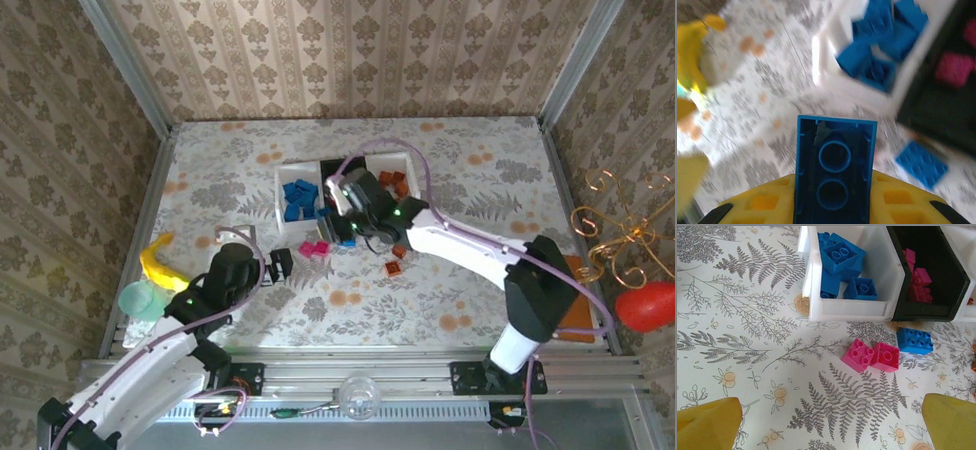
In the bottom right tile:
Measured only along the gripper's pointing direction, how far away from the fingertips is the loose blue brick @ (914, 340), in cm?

about 16.8cm

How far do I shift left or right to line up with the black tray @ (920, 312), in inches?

5.4in right

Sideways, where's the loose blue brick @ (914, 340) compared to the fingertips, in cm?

12.4cm right

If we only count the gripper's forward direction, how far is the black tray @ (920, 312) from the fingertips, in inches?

about 7.6in

